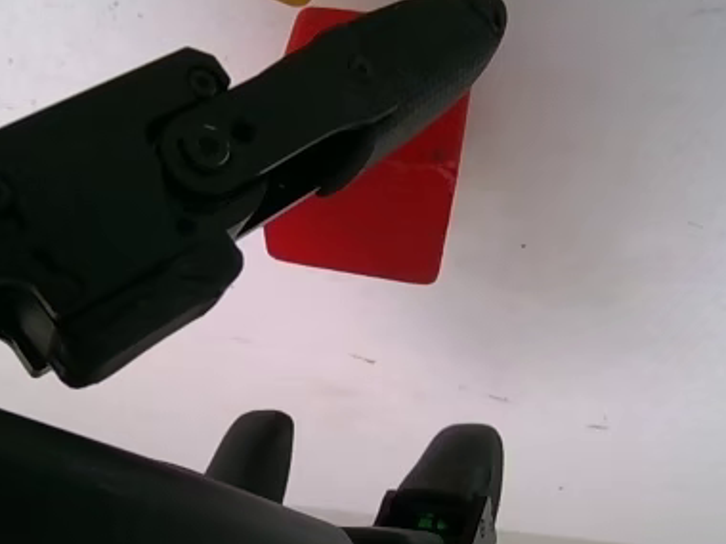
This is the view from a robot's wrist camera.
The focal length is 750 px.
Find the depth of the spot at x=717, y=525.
17.6 inches
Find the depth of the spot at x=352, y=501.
20.0 inches
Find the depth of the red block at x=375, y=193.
7.3 inches
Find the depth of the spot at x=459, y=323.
12.2 inches
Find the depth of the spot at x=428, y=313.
12.2 inches
